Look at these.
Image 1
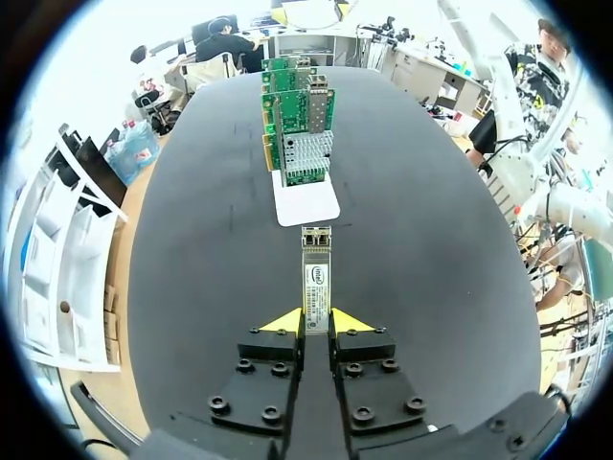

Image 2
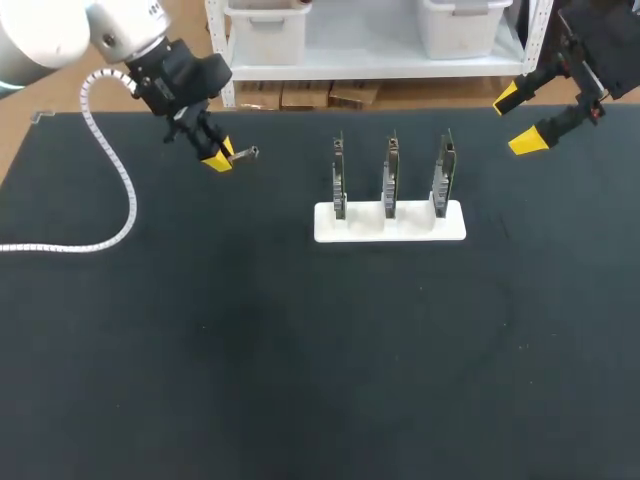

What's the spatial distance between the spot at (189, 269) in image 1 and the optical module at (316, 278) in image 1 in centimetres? 19.8 cm
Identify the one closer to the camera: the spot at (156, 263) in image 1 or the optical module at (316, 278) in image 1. The optical module at (316, 278) in image 1
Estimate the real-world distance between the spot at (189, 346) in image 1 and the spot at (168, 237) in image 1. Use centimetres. 15.4 cm
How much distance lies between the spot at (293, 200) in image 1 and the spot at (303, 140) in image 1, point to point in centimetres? 9.7 cm
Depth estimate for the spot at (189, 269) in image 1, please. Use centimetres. 21.5 cm
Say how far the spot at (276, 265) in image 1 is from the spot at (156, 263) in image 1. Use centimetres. 17.7 cm
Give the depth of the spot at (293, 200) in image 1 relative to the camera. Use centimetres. 26.4 cm
